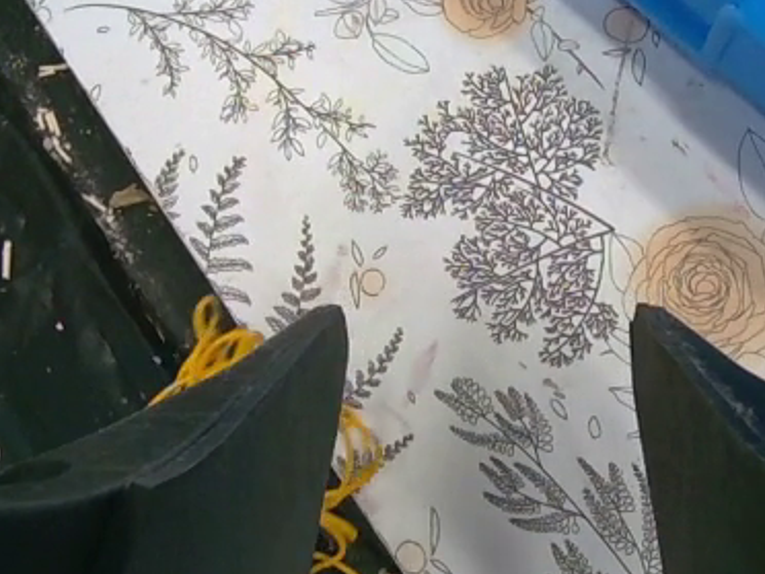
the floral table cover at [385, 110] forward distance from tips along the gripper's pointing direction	9.5cm
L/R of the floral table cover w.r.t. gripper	left
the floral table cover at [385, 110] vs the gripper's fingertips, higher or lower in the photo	higher
